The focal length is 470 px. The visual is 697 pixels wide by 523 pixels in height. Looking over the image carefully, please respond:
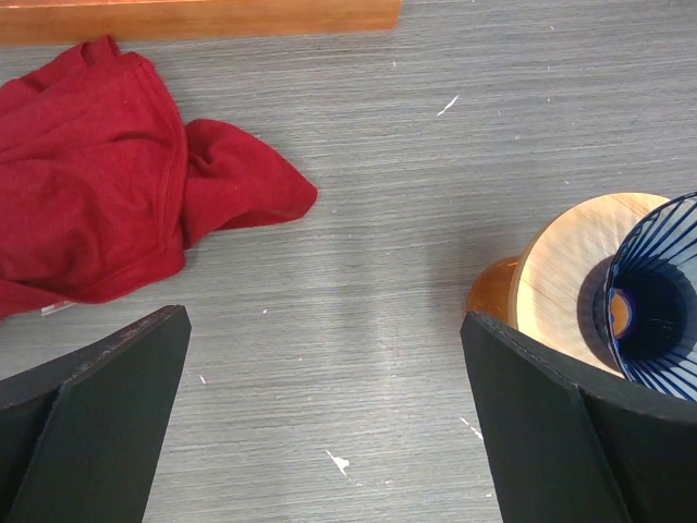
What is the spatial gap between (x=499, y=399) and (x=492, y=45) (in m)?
0.359

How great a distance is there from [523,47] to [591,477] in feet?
1.301

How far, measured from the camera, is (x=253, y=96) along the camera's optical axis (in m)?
0.379

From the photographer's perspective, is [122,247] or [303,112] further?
[303,112]

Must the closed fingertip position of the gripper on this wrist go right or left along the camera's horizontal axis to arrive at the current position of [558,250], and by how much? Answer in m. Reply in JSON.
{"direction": "right", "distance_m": 0.110}

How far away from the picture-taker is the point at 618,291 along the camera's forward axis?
0.828 feet

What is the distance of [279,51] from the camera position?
38.4 cm

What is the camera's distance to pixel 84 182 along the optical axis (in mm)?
314

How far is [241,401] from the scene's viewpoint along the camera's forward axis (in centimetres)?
35.2

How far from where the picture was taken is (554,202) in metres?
0.382

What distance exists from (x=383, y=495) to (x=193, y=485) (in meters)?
0.142

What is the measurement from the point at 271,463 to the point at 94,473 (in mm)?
282

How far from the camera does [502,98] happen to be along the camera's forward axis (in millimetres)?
389

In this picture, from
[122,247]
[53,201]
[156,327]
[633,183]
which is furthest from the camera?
[633,183]

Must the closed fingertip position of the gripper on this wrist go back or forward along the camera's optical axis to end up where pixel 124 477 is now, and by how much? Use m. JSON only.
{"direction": "back", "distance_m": 0.047}

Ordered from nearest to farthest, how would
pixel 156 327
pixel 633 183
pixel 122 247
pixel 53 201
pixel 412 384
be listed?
pixel 156 327 → pixel 53 201 → pixel 122 247 → pixel 412 384 → pixel 633 183

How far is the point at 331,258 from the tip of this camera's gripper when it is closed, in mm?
219

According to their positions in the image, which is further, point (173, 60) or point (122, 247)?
point (173, 60)

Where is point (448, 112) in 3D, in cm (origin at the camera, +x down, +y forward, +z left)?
(-12.1, 38.6, -8.1)

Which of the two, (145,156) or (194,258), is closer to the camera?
(145,156)

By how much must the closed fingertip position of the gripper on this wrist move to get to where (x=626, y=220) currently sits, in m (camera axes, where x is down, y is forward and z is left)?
(-0.039, 0.087, -0.145)

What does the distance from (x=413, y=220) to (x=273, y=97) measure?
0.150 meters

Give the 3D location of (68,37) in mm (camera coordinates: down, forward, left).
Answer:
(-179, 365, 224)

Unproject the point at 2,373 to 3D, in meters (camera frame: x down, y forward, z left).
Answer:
(0.085, 0.345, 0.264)

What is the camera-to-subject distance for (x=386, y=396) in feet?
1.175

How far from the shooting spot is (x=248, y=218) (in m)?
0.350

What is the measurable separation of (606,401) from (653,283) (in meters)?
0.198
